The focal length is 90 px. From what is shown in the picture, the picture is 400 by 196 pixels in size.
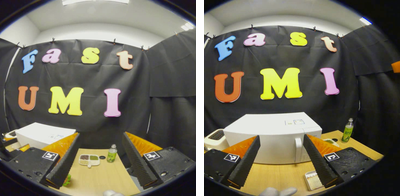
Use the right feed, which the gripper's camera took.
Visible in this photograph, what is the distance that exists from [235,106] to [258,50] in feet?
1.953

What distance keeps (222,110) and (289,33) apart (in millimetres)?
1087

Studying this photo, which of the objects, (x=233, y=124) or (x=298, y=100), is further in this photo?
(x=298, y=100)

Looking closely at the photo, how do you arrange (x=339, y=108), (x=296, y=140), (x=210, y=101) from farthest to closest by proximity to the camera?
(x=339, y=108)
(x=210, y=101)
(x=296, y=140)

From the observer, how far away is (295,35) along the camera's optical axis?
0.714m

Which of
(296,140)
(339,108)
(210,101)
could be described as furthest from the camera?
(339,108)

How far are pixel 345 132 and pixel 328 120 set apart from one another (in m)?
0.331

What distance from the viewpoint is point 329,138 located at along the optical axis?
549mm

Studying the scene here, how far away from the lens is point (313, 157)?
0.085 metres

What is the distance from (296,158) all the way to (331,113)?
611 millimetres

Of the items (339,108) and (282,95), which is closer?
(282,95)

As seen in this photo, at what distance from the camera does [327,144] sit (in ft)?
0.345

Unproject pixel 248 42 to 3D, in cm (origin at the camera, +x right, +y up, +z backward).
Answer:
(-48.1, 64.0, -55.8)

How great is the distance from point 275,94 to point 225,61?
0.608 metres

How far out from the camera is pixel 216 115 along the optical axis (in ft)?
1.495

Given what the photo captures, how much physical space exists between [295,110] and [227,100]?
22.91 inches

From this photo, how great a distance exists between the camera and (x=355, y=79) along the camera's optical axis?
0.836 metres

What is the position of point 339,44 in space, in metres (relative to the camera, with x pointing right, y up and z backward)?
(0.516, 0.738, -0.813)

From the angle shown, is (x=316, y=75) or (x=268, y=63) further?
(x=316, y=75)

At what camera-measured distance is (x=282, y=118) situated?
1.358 ft

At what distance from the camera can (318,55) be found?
787mm

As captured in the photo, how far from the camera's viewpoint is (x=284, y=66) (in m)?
0.696

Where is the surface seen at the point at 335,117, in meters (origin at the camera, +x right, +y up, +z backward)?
(0.346, -0.212, -0.815)
